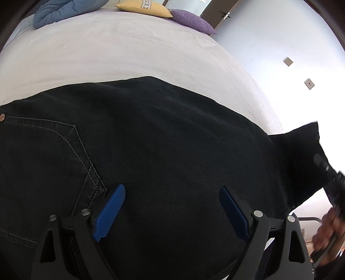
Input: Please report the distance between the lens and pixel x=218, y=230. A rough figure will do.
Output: Approximately 11 cm
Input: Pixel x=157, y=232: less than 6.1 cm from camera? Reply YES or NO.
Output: NO
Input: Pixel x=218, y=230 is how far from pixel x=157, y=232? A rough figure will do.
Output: Approximately 6 cm
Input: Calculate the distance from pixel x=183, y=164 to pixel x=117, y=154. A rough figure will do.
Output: Approximately 7 cm
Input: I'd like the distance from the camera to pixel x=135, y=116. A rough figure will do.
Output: Approximately 14 cm
